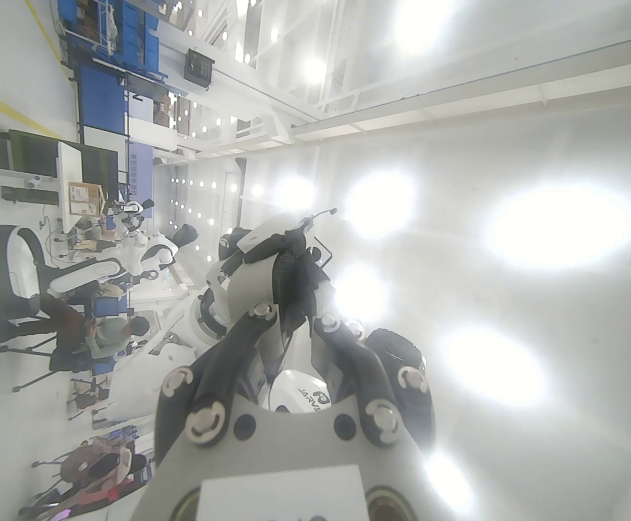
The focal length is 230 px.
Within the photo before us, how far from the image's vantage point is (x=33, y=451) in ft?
8.321

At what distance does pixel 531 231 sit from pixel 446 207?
1094mm

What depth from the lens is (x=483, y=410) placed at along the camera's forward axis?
11.722 feet

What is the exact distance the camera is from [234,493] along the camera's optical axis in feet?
0.158

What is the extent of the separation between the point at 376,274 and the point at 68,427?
17.629 ft

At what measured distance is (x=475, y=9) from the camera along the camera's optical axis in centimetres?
359.0

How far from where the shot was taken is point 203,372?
73 millimetres

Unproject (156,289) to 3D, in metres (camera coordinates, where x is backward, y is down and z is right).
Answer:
(-6.063, 0.804, -4.390)

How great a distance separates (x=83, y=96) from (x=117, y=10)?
64.61 inches

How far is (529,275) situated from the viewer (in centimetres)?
342.3

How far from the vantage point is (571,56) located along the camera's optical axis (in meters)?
3.083

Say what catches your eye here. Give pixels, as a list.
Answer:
- strap [320, 214]

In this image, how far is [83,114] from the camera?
4.361m

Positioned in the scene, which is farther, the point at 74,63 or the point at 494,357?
the point at 74,63

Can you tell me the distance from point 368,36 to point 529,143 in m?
3.419

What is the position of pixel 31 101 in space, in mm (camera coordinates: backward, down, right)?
(-2602, -1930, -3479)

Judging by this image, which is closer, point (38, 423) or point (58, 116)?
point (38, 423)

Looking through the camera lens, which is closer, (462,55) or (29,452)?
(29,452)
